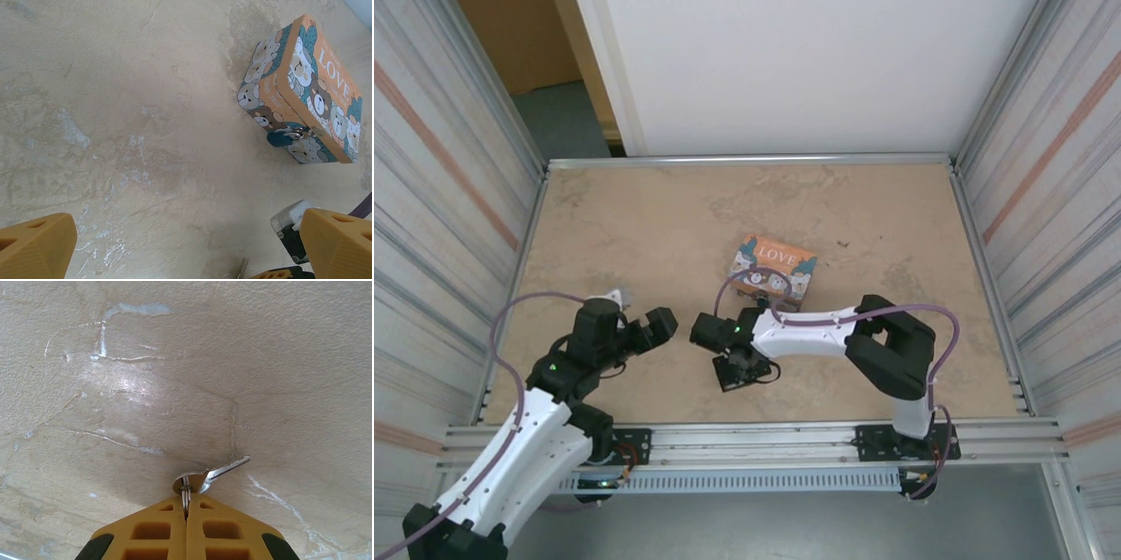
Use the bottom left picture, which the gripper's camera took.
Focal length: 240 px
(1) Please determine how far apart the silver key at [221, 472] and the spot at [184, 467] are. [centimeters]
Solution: 1.4 centimeters.
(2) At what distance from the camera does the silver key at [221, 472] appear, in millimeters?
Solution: 86 millimeters.
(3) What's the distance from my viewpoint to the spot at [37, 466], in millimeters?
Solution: 99 millimeters.
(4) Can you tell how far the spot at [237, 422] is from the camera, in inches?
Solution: 3.0 inches.
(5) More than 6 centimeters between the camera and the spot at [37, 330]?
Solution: Yes.
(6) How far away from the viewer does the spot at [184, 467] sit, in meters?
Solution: 0.088 meters.
